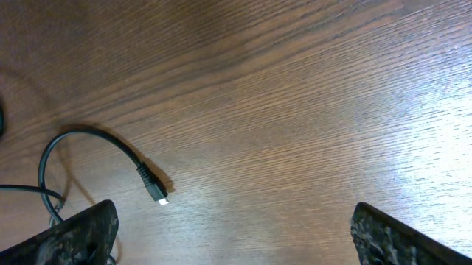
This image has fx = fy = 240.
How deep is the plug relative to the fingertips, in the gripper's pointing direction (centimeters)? 12.0
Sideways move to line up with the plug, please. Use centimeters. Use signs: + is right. -8.0
